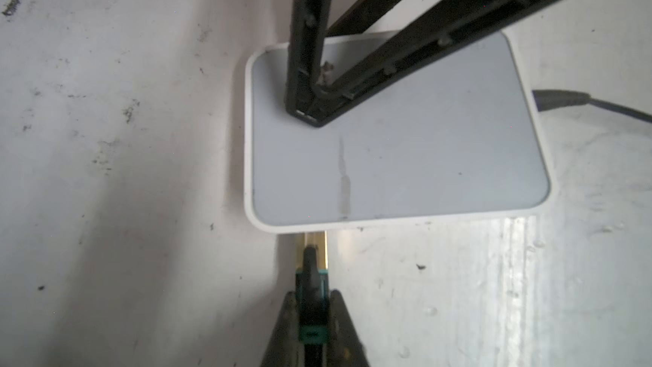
Which way should a wrist camera swing, left or right, to re-center its view from the thin black power lead at pixel (560, 100) to the teal-and-black network plug at pixel (311, 276)?

Left.

Which side edge, right or left, would the thin black power lead at pixel (560, 100) leave the frame through if it took the shortest horizontal path out?

Right.

